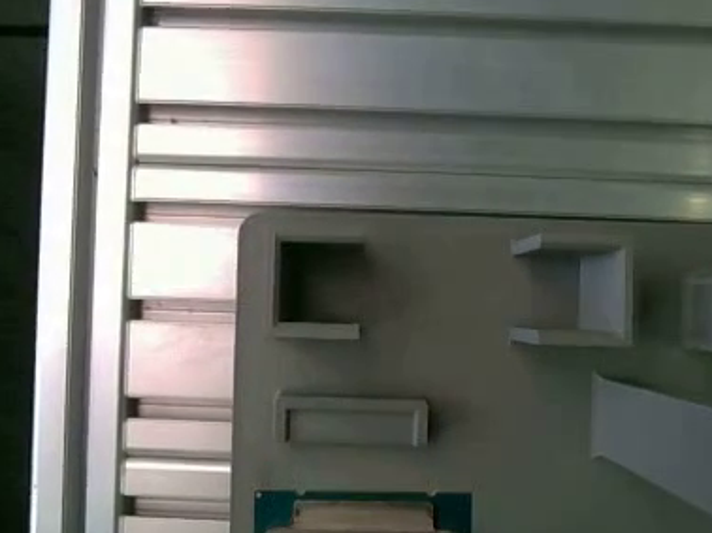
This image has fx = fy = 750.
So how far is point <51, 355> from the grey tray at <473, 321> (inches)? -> Looks like 6.7 inches.
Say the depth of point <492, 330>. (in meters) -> It's 0.297 meters away.
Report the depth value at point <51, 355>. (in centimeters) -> It's 29.6 centimeters away.
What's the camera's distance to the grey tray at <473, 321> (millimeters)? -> Roughly 297 millimeters.
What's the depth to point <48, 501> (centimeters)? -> I'd estimate 29.3 centimeters.
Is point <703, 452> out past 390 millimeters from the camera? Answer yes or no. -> No
